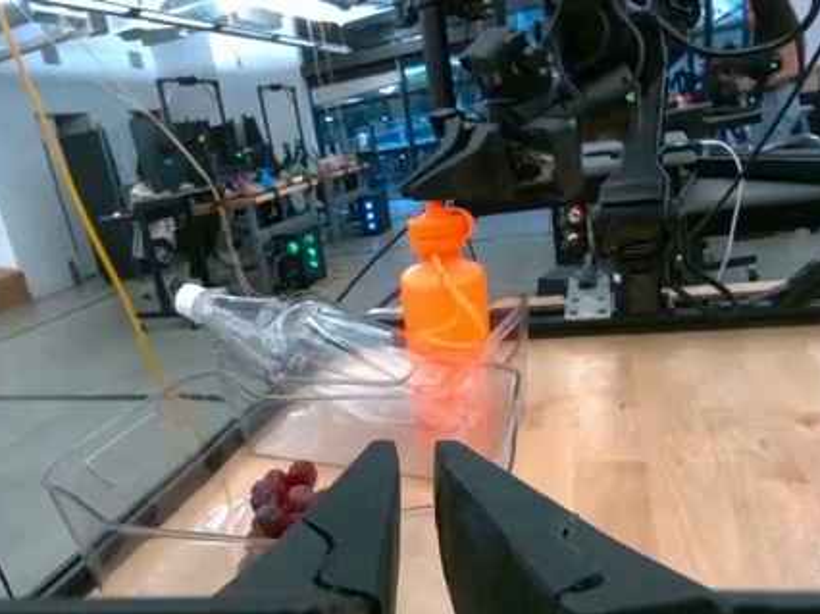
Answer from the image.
Measure the width of the orange bottle at pixel (445, 295) from the image. [millimetres]
approx. 70mm
If you measured the orange bottle at pixel (445, 295) with a tape, what would you get along its longest side? [millimetres]
approx. 180mm
Quick one: depth of the orange bottle at pixel (445, 295)? [millimetres]
approx. 509mm
